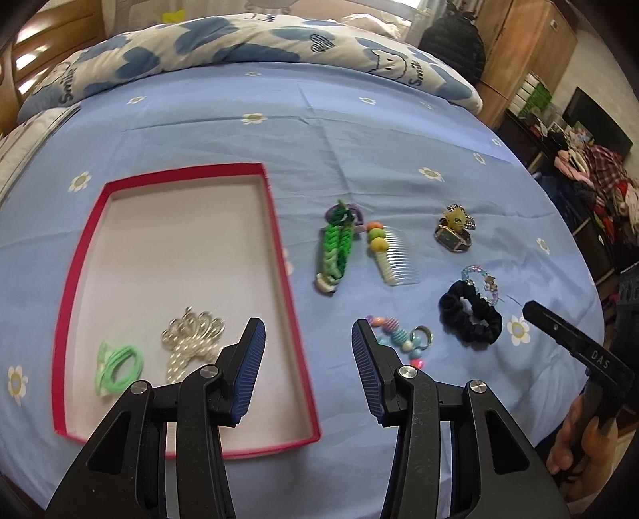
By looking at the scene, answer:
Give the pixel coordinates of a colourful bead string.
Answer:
(399,341)

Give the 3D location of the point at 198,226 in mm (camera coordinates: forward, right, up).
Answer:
(242, -116, 39)

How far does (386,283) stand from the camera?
0.800ft

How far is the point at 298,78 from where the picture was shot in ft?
1.814

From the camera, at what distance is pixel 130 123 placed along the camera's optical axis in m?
0.336

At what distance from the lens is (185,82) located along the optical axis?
0.467 metres

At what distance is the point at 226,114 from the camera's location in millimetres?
380

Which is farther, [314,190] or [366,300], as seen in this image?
[314,190]

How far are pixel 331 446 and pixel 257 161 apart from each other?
1.105 ft

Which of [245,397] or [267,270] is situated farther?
[267,270]

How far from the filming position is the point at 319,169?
12.91 inches

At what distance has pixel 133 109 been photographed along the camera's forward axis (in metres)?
0.367

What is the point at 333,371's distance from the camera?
0.604 ft

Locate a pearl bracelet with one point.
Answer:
[191,339]

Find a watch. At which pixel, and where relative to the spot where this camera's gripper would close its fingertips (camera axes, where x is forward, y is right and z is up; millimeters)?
(453, 236), offset (156, 193, 71)

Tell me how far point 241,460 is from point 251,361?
0.360 ft

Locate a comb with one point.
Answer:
(393, 255)

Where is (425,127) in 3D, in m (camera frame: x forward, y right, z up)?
(0.526, 0.308, 0.356)

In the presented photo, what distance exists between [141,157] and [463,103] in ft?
4.165

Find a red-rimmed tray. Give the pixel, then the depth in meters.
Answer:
[272, 225], 0.237 meters

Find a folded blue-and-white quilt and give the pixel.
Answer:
(248, 40)

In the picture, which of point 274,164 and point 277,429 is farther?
point 274,164

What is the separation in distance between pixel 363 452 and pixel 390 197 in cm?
30.6
